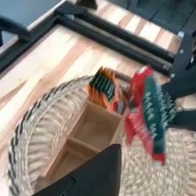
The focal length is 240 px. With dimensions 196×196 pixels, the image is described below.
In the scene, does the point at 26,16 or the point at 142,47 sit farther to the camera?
the point at 26,16

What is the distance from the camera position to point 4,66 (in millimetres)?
515

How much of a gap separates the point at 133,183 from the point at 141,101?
302 millimetres

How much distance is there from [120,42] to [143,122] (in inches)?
20.10

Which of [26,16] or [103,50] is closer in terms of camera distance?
[103,50]

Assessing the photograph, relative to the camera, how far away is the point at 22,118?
452mm

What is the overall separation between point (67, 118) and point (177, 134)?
8.75 inches

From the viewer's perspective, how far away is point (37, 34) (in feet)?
1.881

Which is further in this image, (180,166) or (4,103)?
(4,103)

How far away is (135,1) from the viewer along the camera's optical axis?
2186mm

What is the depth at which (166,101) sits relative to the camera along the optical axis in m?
0.136

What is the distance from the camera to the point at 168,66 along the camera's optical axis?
1.938ft

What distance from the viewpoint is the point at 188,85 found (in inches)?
5.65

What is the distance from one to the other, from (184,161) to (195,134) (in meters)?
0.075

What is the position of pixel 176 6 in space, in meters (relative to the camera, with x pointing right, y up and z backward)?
(0.808, 0.948, -2.439)

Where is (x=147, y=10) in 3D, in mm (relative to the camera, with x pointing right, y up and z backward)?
(474, 819, -2269)

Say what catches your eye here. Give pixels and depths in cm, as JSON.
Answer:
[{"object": "wooden tray", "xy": [90, 126], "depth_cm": 44.3}]

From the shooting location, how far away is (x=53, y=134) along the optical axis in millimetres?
437
